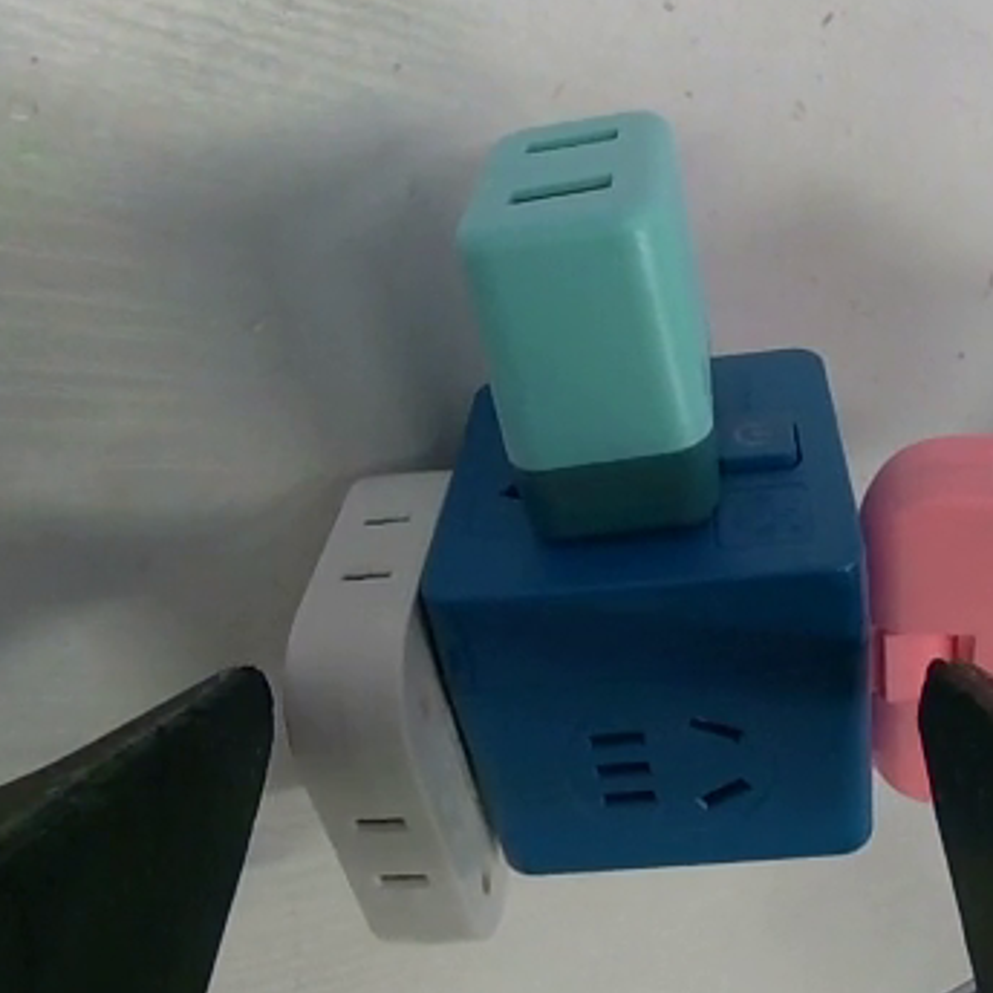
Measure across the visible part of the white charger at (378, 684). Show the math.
Physical size ≈ 6.7 cm
Edge pixels: (350, 489), (416, 940)
Size in the image = sqrt((416 - 350)^2 + (940 - 489)^2) = 456 px
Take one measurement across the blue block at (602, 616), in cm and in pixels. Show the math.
Physical size ≈ 5.6 cm
Edge pixels: (430, 628), (862, 598)
Size in the image = sqrt((862 - 430)^2 + (628 - 598)^2) = 433 px
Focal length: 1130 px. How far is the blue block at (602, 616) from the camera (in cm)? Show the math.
Depth = focal length * physical size / size in the image = 1130 * 5.6 / 433 = 14.6 cm
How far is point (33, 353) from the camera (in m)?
0.15
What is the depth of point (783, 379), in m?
0.17
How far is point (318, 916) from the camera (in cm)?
21.1
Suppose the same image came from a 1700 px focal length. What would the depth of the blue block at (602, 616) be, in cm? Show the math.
Depth = focal length * physical size / size in the image = 1700 * 5.6 / 433 = 22.0 cm
